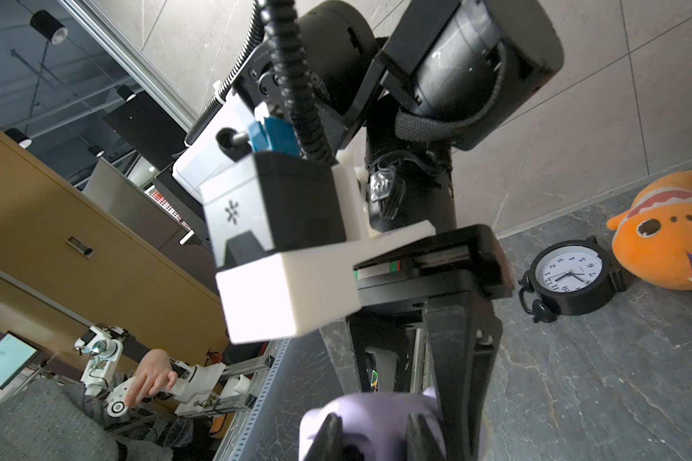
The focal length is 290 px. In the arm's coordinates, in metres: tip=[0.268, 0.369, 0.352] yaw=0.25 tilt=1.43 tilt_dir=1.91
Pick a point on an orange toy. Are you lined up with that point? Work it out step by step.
Orange toy: pixel (684, 235)
Where the gripper would land if lowered vertically: (395, 438)
Error right in the picture ~ 0.236 m
Error up in the picture ~ 0.224 m
Picture right, in the arm's axes = (cos(yaw), sin(yaw)) = (cos(0.25), sin(0.25)) = (0.969, 0.247)
Picture up, in the arm's axes = (-sin(yaw), cos(yaw)) = (-0.247, 0.969)
Move = error right * picture right + error up * picture up = 0.236 * (0.969, 0.247) + 0.224 * (-0.247, 0.969) = (0.173, 0.275) m
New position = tip + move = (0.268, 0.369) + (0.173, 0.275) = (0.441, 0.644) m
Distance to move = sqrt(0.173**2 + 0.275**2) = 0.325 m
Lined up (within 0.02 m)? 0.325 >= 0.02, so no
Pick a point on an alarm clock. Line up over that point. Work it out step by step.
Alarm clock: pixel (574, 275)
Where the gripper would land if lowered vertically: (395, 438)
Error right in the picture ~ 0.140 m
Error up in the picture ~ 0.283 m
Picture right, in the arm's axes = (cos(yaw), sin(yaw)) = (cos(0.25), sin(0.25)) = (0.969, 0.247)
Picture up, in the arm's axes = (-sin(yaw), cos(yaw)) = (-0.247, 0.969)
Move = error right * picture right + error up * picture up = 0.140 * (0.969, 0.247) + 0.283 * (-0.247, 0.969) = (0.066, 0.309) m
New position = tip + move = (0.268, 0.369) + (0.066, 0.309) = (0.334, 0.678) m
Distance to move = sqrt(0.066**2 + 0.309**2) = 0.316 m
Lined up before the move (within 0.02 m)? 0.316 >= 0.02, so no
